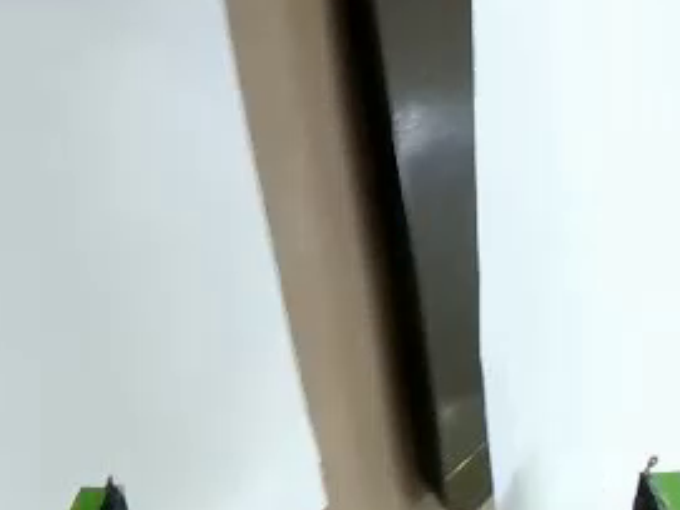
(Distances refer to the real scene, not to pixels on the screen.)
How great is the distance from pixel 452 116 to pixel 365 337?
178 mm

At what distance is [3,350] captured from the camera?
1.105ft

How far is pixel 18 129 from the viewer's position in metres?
0.343

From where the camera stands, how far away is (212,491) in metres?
0.430

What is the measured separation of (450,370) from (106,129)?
1.043ft

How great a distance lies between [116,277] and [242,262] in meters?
0.082

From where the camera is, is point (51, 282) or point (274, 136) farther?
point (274, 136)

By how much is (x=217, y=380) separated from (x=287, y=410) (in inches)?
2.30

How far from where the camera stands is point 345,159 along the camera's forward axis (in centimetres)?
52.3

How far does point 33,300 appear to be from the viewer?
34.9cm

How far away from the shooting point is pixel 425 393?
54.7 cm

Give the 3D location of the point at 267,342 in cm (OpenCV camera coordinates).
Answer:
(-3.8, 4.5, 46.4)

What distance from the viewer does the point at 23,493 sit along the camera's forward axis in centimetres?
34.1

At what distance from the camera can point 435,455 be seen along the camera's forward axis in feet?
1.822

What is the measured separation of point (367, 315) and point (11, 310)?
248 millimetres

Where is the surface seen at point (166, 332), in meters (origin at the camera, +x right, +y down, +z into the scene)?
(-0.079, 0.036, 0.409)

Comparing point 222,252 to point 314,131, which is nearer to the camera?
point 222,252

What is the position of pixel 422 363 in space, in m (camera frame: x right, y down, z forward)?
(0.050, 0.065, 0.542)

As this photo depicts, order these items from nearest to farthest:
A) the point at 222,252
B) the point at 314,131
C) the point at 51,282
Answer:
the point at 51,282, the point at 222,252, the point at 314,131

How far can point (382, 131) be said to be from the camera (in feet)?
1.731

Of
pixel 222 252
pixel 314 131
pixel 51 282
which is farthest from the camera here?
pixel 314 131
